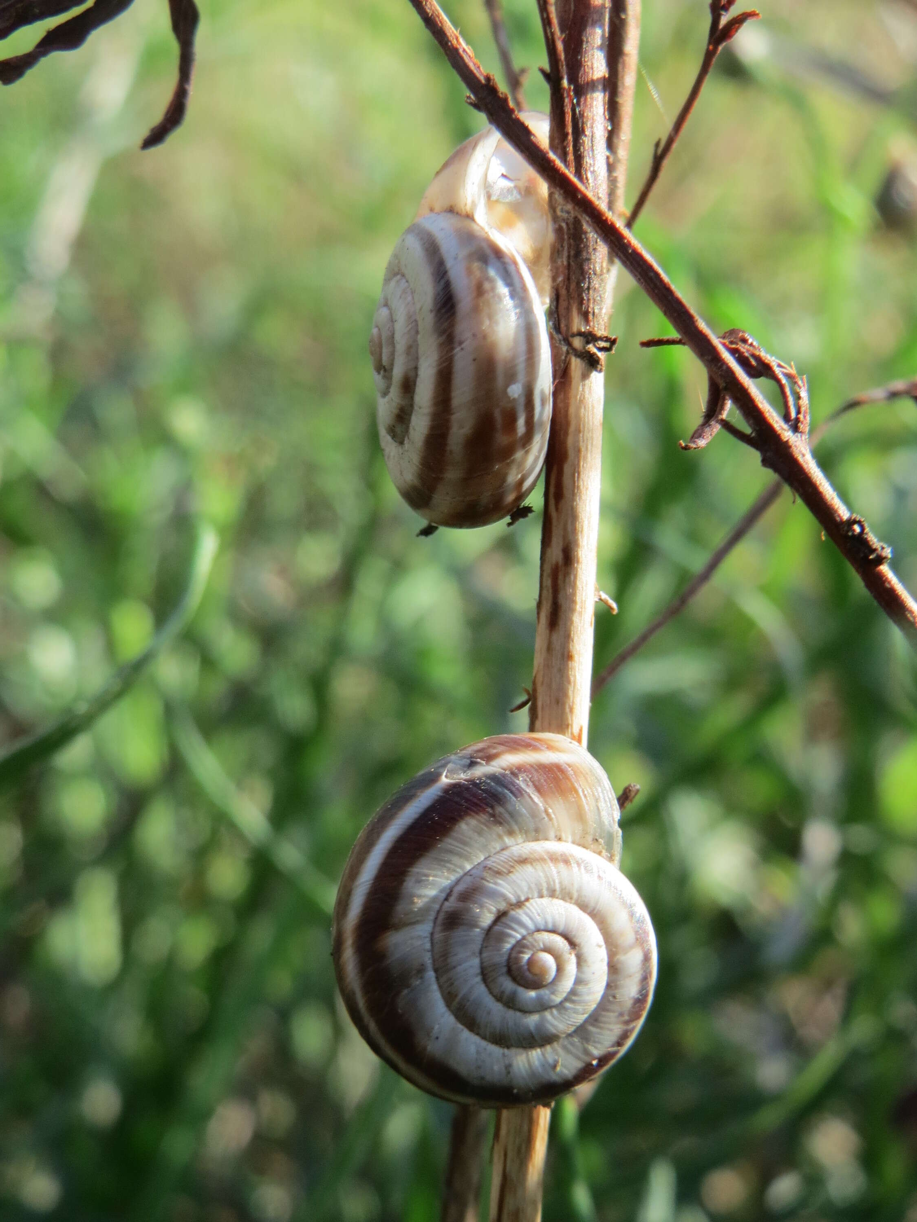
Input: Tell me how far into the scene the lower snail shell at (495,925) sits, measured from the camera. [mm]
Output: Roughly 70 millimetres.
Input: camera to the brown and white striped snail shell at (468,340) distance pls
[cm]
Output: Roughly 7.0 centimetres.
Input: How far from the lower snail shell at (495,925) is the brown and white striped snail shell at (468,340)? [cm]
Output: Roughly 2.5 centimetres.
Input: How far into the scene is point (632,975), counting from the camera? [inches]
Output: Roughly 2.7 inches.
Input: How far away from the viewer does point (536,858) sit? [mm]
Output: Roughly 69 millimetres.
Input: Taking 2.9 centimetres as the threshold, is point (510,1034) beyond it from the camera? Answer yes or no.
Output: Yes.
